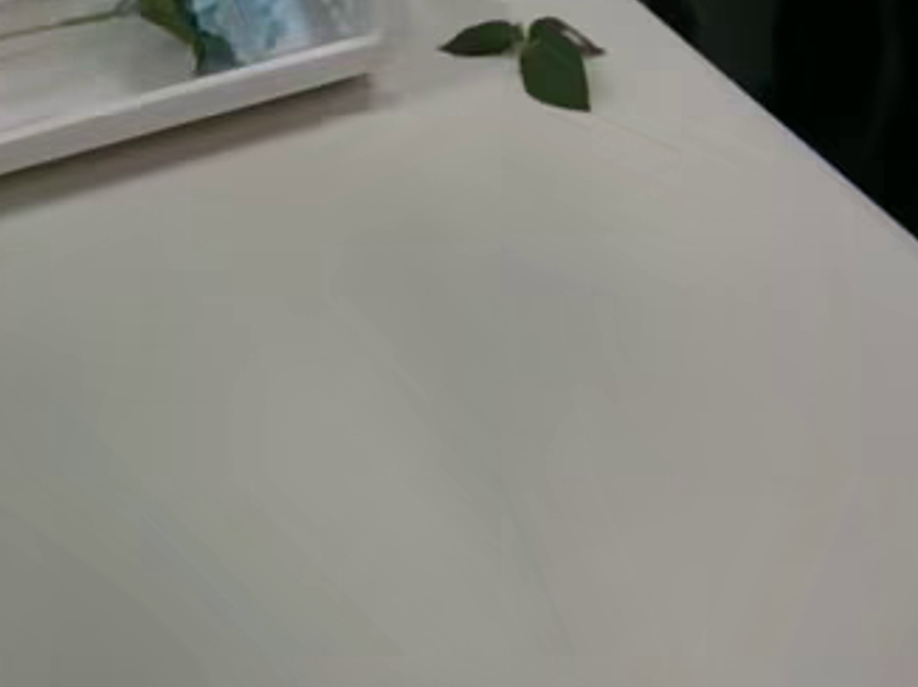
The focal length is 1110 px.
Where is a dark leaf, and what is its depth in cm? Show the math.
Location: (553, 71)
Edges: (522, 74), (584, 74)
Size in the image = 584 − 522 = 62 px
Real size ≈ 4.3 cm
Distance from the camera = focal length × real size ÷ size in the image = 1110 × 4.3 ÷ 62 = 77.0 cm
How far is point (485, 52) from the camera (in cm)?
76.4
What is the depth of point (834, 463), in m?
0.497
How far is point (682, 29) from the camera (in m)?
1.261
